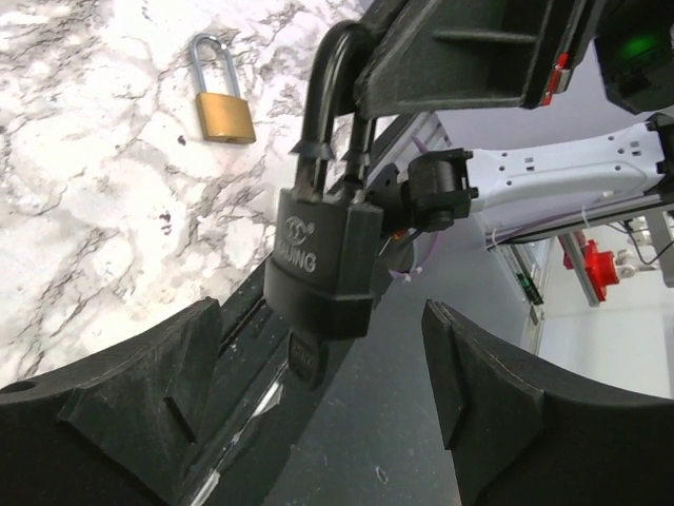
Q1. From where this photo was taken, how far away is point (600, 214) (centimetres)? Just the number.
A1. 70.7

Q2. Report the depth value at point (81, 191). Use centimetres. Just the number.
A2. 31.6

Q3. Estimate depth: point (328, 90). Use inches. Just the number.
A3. 4.2

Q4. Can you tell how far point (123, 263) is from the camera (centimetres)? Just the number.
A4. 32.9

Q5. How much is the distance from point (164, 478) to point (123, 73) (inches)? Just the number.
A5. 14.4

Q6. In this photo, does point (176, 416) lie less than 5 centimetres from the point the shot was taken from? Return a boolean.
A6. False

